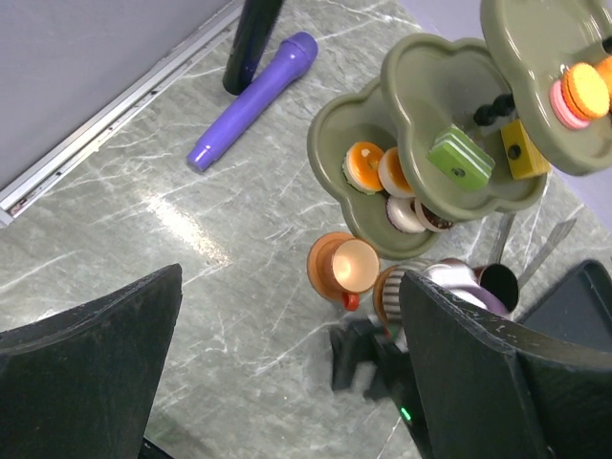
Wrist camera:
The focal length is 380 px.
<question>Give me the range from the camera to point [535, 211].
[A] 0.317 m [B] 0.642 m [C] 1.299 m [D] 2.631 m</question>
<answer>[B] 0.642 m</answer>
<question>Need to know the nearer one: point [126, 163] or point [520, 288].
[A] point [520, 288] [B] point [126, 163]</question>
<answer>[B] point [126, 163]</answer>
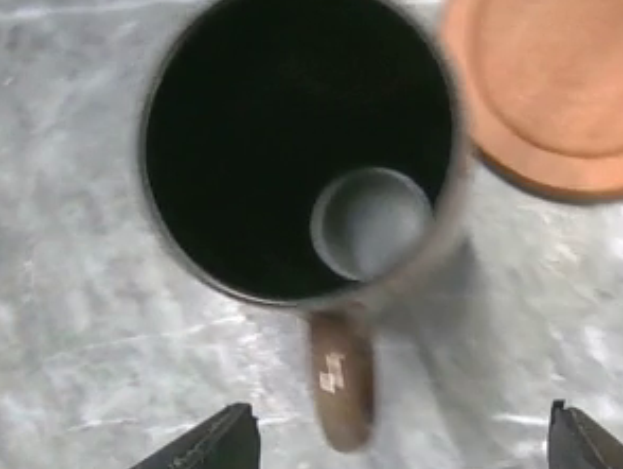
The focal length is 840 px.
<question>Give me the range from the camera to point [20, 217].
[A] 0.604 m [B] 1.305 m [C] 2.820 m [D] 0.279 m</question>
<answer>[D] 0.279 m</answer>
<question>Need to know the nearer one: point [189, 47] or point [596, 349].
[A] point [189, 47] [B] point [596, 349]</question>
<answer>[A] point [189, 47]</answer>
